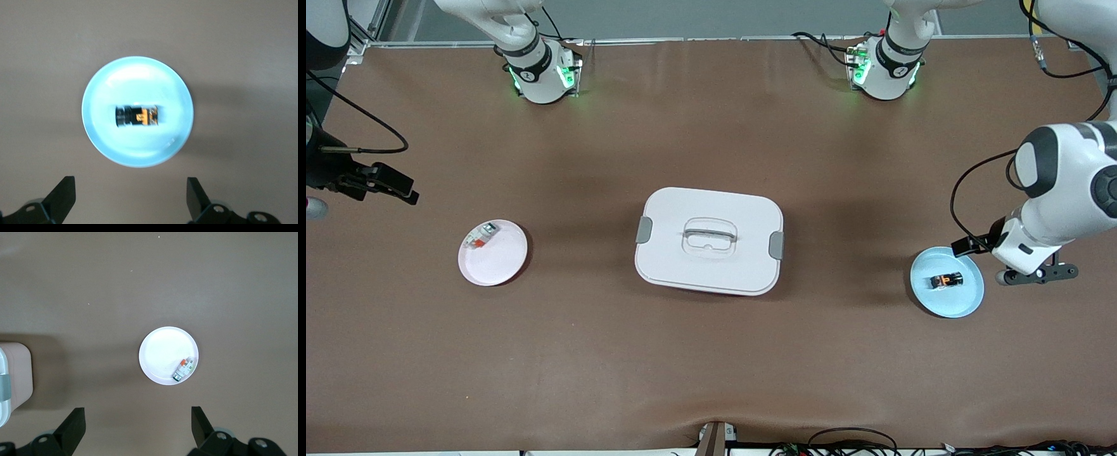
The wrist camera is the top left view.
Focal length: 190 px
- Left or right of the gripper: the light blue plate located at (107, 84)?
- Left.
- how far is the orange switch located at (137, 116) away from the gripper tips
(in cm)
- Approximately 14.7 cm.
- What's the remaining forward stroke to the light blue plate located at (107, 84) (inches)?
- Approximately 6.5 in.
